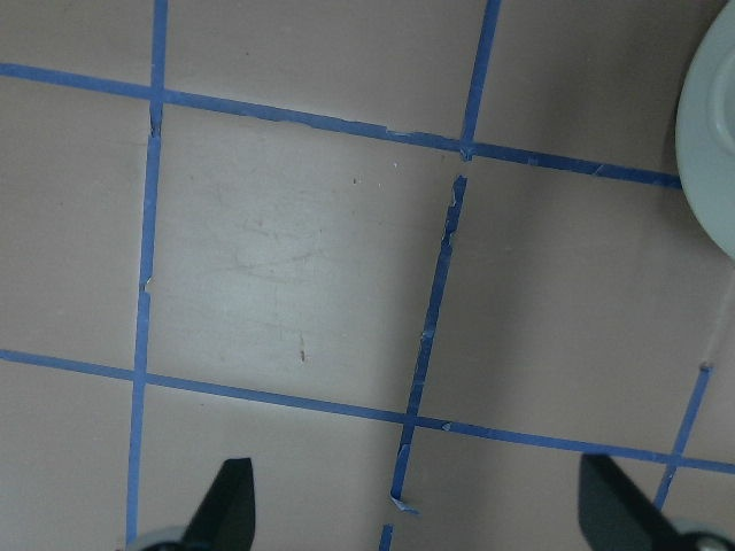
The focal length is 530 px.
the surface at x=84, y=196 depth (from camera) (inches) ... 16.7
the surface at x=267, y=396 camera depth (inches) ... 18.4
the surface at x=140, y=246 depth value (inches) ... 17.1
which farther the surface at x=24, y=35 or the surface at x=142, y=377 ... surface at x=142, y=377
